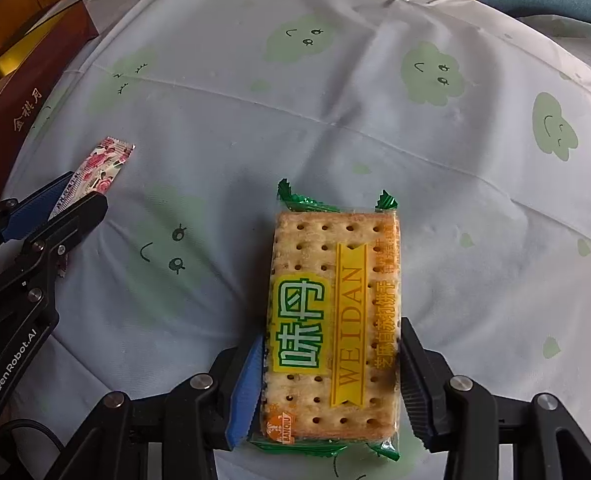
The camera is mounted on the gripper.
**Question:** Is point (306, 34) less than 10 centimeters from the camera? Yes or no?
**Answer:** no

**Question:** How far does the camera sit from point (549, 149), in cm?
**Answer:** 14.1 centimeters or so.

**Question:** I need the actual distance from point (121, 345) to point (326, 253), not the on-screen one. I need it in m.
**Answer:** Just about 0.104 meters.

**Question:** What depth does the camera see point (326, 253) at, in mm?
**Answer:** Roughly 112 millimeters from the viewpoint.

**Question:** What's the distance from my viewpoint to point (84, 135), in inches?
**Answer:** I'd say 6.5 inches.

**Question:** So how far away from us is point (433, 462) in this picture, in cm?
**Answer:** The camera is 9.4 centimeters from point (433, 462).

